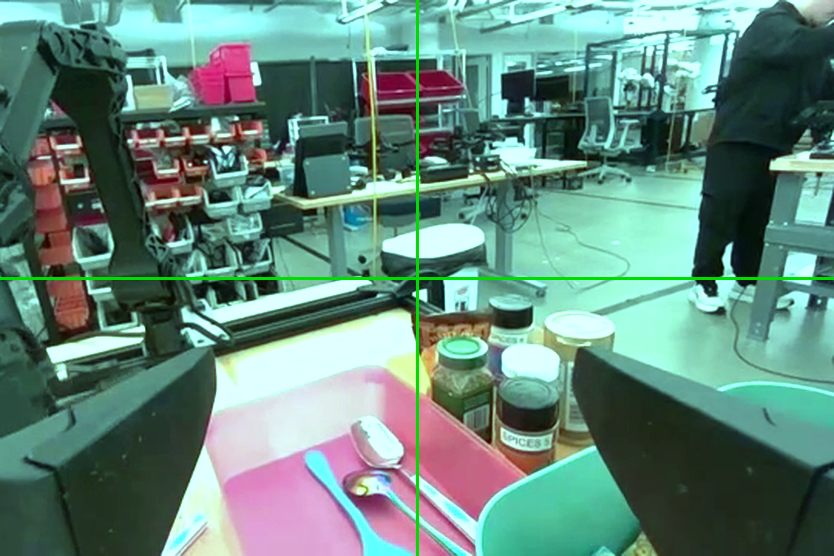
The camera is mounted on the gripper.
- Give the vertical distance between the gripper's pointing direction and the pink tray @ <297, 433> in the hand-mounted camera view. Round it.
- Down 25 centimeters
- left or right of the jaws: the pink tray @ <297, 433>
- Left
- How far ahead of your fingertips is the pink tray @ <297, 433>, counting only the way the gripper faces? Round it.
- 31 centimeters
